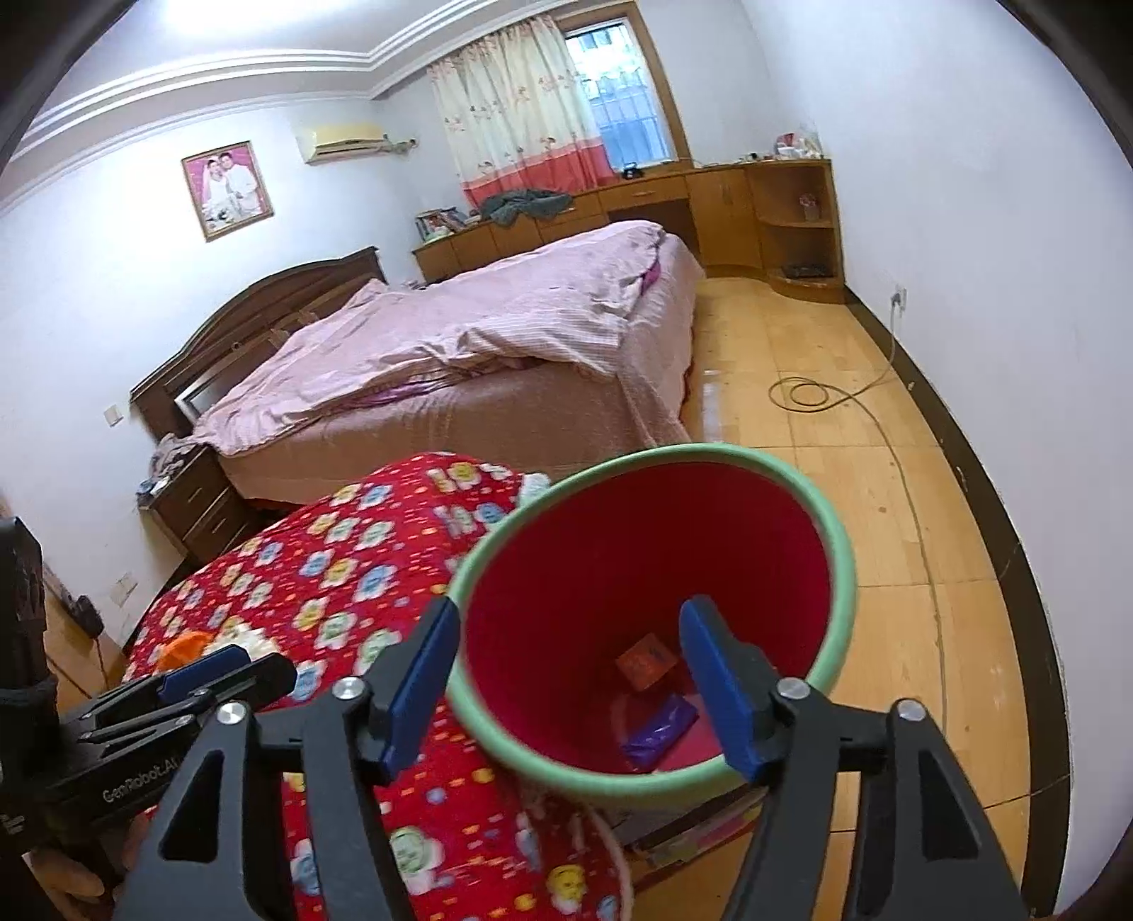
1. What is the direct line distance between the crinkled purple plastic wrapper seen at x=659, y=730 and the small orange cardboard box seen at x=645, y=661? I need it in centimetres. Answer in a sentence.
The straight-line distance between the crinkled purple plastic wrapper seen at x=659, y=730 and the small orange cardboard box seen at x=645, y=661 is 7.6 cm.
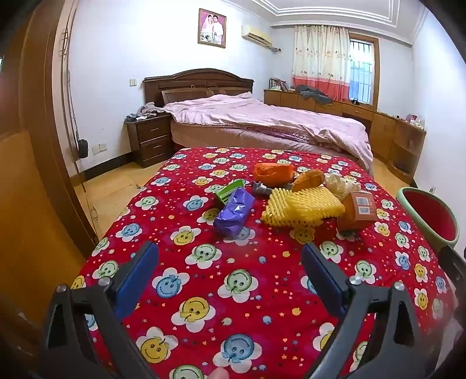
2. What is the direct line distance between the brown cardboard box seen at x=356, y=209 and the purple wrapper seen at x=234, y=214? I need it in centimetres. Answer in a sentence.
The straight-line distance between the brown cardboard box seen at x=356, y=209 and the purple wrapper seen at x=234, y=214 is 16.6 cm.
